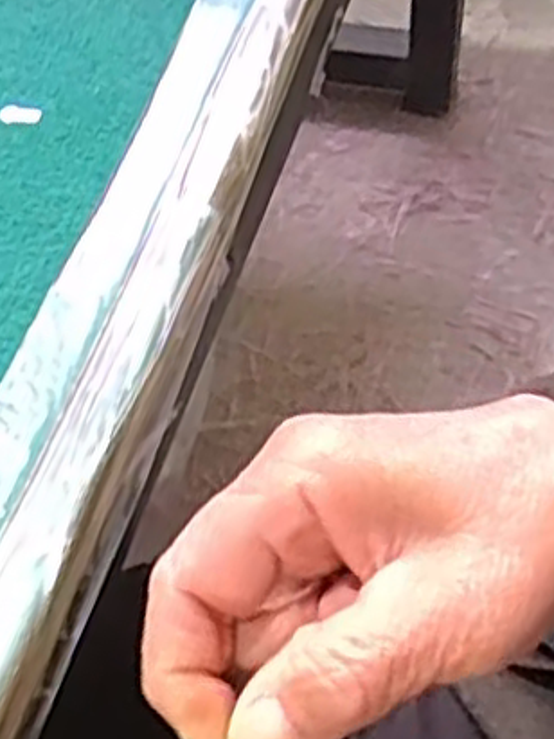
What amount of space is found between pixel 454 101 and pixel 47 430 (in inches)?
40.54

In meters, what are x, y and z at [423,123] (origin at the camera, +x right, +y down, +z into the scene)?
(0.177, -0.298, 1.288)

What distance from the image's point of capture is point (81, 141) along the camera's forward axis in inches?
17.32

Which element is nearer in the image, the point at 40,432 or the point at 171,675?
the point at 171,675

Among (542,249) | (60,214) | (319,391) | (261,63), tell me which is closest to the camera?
(60,214)

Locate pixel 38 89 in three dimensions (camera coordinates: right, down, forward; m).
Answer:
(-0.106, -0.124, 0.461)

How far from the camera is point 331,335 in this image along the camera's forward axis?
1.087m

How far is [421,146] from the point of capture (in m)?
1.262

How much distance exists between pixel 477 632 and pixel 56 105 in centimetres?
30.7

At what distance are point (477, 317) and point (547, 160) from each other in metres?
0.257

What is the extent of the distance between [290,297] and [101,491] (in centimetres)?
77.6

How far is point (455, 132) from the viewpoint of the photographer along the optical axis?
1.268 metres

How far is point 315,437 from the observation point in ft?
0.830

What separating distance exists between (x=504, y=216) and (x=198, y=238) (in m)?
0.836

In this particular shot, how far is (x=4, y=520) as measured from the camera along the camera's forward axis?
34.5cm

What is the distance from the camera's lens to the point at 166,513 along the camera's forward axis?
37.51 inches

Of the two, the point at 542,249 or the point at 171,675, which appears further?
the point at 542,249

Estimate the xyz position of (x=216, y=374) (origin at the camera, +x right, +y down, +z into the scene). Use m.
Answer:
(-0.060, 0.004, 1.068)

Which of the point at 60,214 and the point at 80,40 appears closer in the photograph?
the point at 60,214

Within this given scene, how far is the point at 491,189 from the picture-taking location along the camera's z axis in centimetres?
120.7

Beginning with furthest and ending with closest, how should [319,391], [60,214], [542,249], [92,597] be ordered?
[542,249] → [319,391] → [60,214] → [92,597]

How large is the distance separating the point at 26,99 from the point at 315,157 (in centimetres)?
82.3

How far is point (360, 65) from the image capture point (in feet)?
4.106
